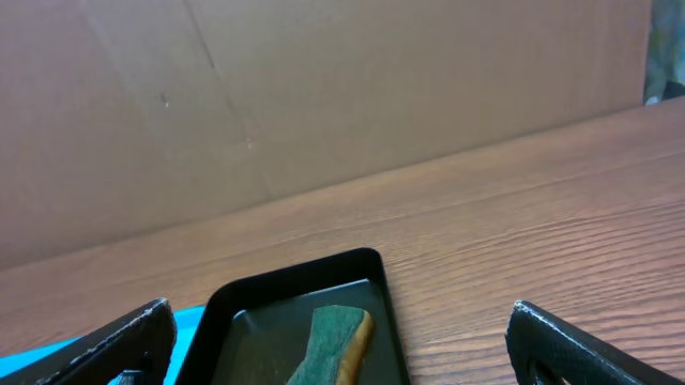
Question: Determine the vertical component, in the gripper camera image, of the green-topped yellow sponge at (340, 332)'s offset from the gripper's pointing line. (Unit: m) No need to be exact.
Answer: down by 0.16

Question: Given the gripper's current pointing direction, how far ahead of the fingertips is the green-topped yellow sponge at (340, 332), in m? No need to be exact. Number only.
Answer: 0.14

